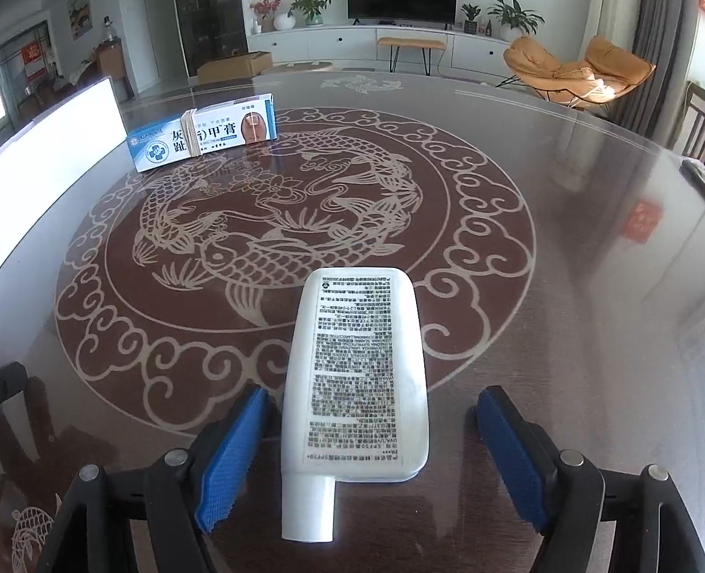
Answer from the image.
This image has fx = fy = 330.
Relative to the camera, the surface at (x=184, y=423) sits at a depth of 115 mm.
Between the surface at (x=137, y=227) and the surface at (x=640, y=155), the nearer to the camera turns out to be the surface at (x=137, y=227).
The surface at (x=147, y=87) appears at a camera distance of 3181 mm.
The surface at (x=110, y=247) sits 195 mm from the camera.
distance from the surface at (x=640, y=155) to the surface at (x=502, y=75) is roughly 2420 mm
The z-distance from the camera to the surface at (x=320, y=113) is 314 mm.
